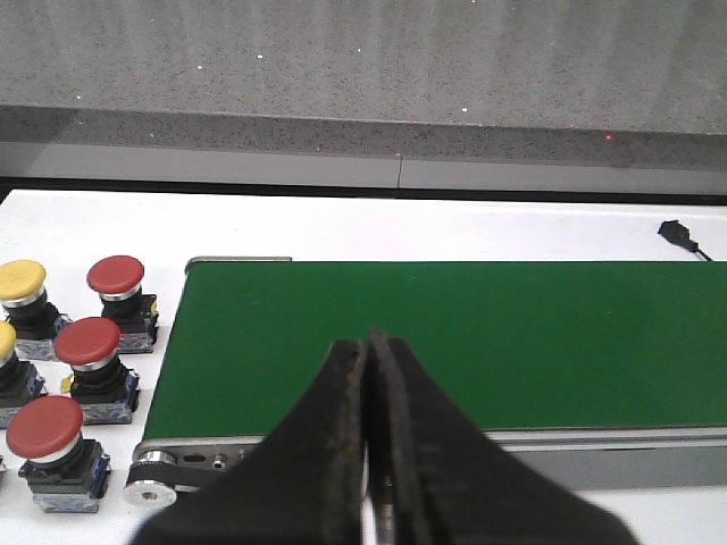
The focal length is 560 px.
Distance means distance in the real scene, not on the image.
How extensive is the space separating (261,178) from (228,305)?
250mm

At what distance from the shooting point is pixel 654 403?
1.141ft

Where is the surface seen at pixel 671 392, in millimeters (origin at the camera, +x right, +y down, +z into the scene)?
(194, 92, 355)

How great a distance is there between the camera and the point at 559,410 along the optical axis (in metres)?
0.34

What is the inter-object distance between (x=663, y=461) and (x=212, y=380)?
28.9 centimetres

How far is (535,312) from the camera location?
0.40m

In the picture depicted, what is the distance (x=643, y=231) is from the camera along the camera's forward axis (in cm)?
60.4

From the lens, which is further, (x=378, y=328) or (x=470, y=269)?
(x=470, y=269)

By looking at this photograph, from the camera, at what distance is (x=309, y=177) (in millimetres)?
613

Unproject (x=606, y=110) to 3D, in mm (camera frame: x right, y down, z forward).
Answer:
(261, -147, 605)

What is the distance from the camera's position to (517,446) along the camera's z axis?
0.33 metres

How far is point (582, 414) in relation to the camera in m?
0.34

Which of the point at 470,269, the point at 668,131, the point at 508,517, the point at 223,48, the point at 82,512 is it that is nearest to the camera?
the point at 508,517

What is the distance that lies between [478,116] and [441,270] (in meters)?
0.22

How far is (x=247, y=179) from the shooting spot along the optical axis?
61.4 centimetres

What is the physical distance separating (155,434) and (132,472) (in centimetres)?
2.3

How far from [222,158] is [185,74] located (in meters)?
0.11

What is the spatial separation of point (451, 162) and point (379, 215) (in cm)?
9.7

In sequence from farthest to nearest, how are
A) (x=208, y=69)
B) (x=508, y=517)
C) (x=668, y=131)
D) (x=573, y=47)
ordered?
(x=573, y=47) > (x=208, y=69) > (x=668, y=131) > (x=508, y=517)

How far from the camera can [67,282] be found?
49.8cm

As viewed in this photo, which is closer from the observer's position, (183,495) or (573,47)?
(183,495)

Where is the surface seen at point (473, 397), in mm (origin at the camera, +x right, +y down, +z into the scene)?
(67, 93, 344)
